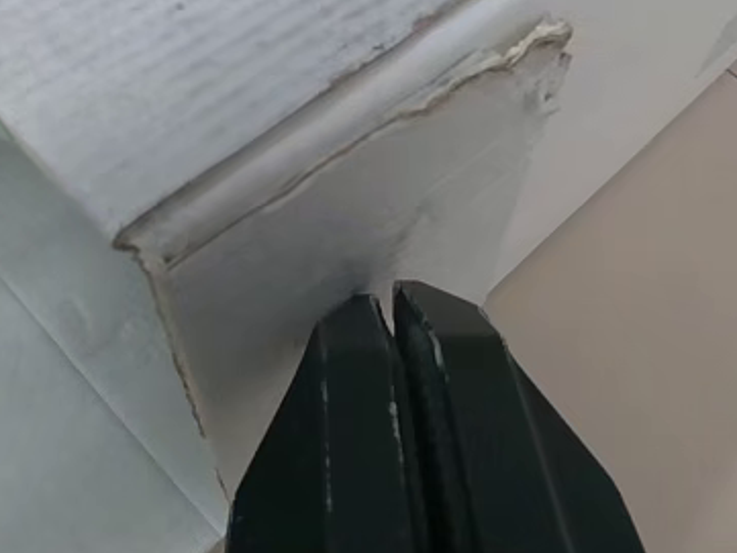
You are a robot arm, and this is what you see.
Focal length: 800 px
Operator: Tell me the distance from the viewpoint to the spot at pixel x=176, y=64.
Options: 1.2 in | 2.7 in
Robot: 2.7 in
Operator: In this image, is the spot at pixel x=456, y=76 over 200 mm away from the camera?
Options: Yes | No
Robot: No
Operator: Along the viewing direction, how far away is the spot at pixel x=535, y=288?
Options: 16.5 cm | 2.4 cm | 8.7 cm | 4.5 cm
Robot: 16.5 cm
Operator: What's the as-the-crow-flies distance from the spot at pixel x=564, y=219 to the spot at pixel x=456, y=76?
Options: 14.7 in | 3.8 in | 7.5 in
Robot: 3.8 in
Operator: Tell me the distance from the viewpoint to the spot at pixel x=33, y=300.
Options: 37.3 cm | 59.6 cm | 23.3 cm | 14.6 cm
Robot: 14.6 cm
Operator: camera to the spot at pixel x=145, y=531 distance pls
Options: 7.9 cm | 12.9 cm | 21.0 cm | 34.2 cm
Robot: 12.9 cm
